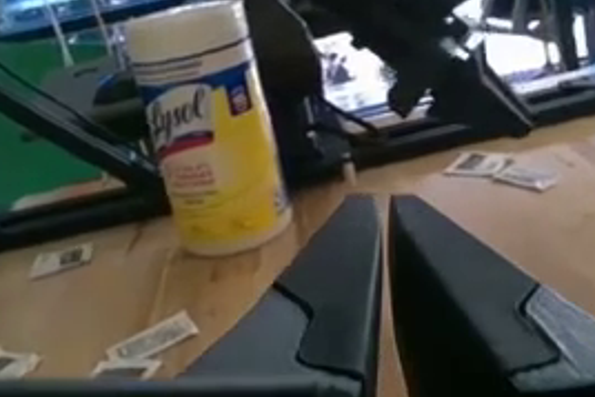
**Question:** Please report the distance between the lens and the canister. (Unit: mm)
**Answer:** 591 mm

